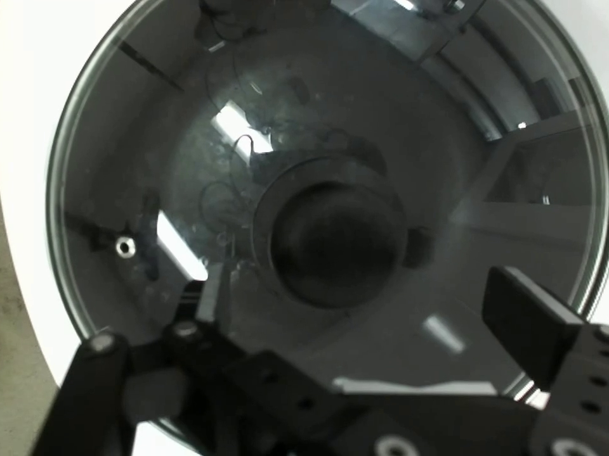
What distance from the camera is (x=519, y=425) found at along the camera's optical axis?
0.301ft

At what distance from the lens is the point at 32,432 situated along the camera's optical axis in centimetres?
122.3

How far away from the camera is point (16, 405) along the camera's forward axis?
1.207 meters

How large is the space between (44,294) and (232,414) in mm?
308

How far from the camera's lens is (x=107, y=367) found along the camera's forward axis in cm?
9.7

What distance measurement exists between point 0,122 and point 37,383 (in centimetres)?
112.7

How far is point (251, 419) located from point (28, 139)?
12.19 inches

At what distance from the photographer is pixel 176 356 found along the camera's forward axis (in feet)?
0.345

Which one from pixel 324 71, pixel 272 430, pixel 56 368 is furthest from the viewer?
pixel 56 368

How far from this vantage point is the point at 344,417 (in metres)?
0.081

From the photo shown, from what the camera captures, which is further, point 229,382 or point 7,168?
point 7,168

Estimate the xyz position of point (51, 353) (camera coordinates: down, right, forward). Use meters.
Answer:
(0.099, -0.198, 0.351)

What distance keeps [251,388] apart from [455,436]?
0.126ft

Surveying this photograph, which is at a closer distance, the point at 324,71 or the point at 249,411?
the point at 249,411

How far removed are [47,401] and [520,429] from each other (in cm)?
140.4

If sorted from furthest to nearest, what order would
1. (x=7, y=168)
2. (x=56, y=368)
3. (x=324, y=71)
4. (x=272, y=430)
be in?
(x=56, y=368), (x=7, y=168), (x=324, y=71), (x=272, y=430)

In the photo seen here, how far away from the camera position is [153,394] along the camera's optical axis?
109mm

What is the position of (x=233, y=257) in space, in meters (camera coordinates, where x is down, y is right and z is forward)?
(0.018, -0.044, 0.284)

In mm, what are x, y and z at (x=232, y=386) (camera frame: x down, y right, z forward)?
(31, -14, 90)

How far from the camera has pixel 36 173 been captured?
321 mm

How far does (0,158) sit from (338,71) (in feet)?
0.806

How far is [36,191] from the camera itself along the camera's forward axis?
12.75 inches

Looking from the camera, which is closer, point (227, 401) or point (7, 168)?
point (227, 401)
